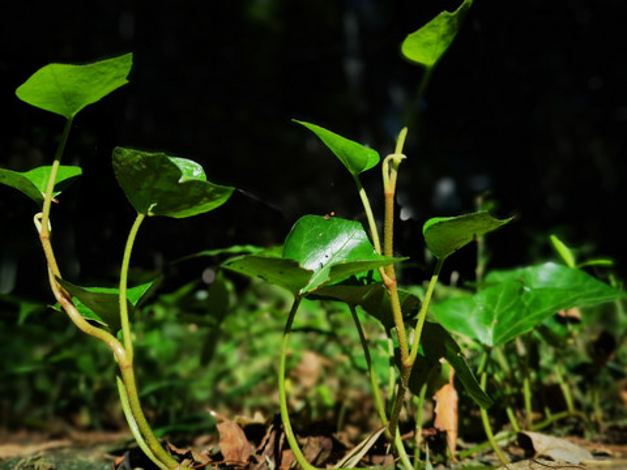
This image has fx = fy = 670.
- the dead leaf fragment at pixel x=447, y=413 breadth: 0.3 inches.
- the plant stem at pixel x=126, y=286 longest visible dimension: 1.5 inches.
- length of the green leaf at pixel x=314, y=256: 1.9 inches.
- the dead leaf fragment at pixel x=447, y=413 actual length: 1.2 inches.
